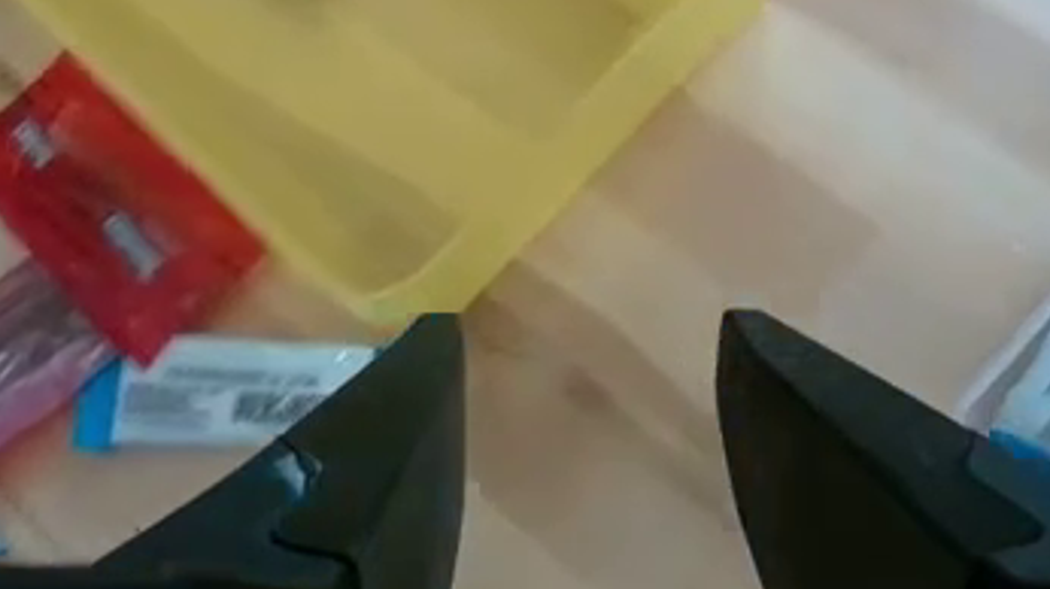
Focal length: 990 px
**Which vertical line of a 3x3 composition grid lies farther from the red packet @ <119, 220>: left or right? Format: JSON**
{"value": "right"}

**Which way should a virtual pan shift the view, left or right, so that the red packet @ <119, 220> drifts toward the edge? Format: JSON**
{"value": "right"}

